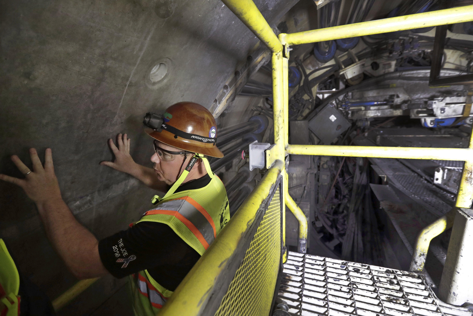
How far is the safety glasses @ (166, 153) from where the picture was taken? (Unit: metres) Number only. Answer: 1.146
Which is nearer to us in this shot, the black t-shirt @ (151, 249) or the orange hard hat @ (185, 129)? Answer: black t-shirt
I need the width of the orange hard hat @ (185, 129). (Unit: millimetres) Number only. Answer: 205
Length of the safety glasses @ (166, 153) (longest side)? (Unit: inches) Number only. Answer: 6.7
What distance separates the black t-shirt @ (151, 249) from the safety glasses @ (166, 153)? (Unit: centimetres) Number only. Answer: 44.2
